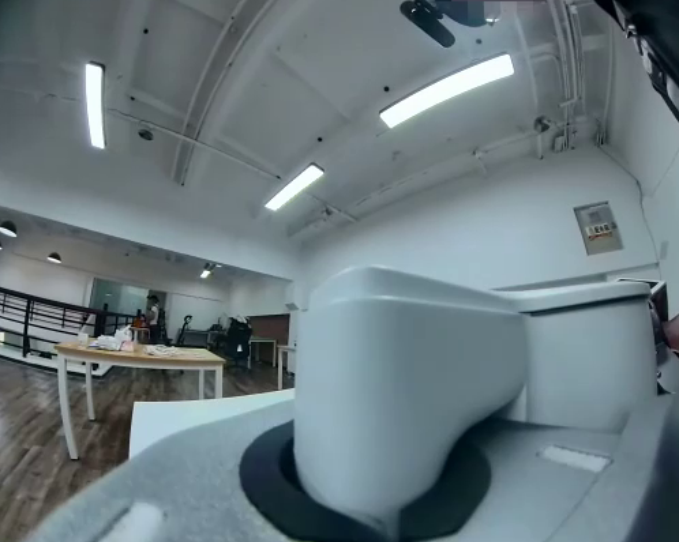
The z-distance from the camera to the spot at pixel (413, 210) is 2.778 m.
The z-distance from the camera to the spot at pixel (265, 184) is 3.181 m.
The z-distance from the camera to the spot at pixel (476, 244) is 2.074 m.
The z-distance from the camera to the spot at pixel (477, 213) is 2.123 m.
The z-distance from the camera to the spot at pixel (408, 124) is 2.001 m.
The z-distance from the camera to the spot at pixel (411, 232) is 2.730 m.
